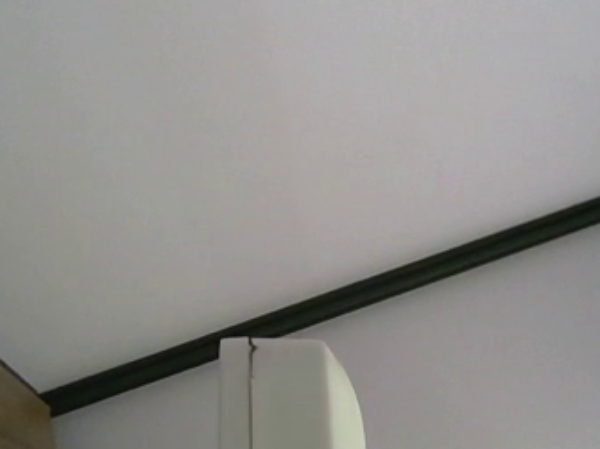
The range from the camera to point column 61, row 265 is 30.5 inches.
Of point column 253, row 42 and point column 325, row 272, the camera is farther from point column 325, row 272.
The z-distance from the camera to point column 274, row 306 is 39.1 inches.
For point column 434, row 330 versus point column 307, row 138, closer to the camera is point column 307, row 138.
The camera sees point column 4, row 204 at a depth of 26.9 inches.
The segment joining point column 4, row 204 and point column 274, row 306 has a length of 16.6 inches.
